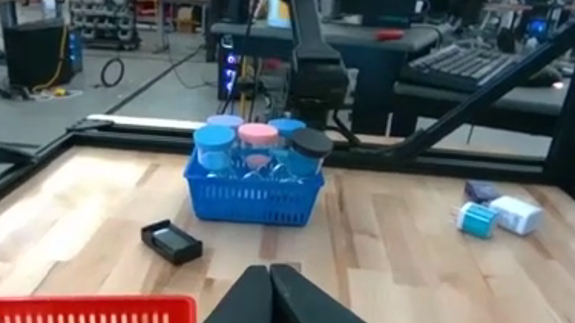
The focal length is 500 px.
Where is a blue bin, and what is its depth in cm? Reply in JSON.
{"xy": [247, 201], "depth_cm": 54.5}
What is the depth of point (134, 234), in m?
0.53
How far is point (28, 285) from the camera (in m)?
0.44
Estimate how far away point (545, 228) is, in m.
0.58
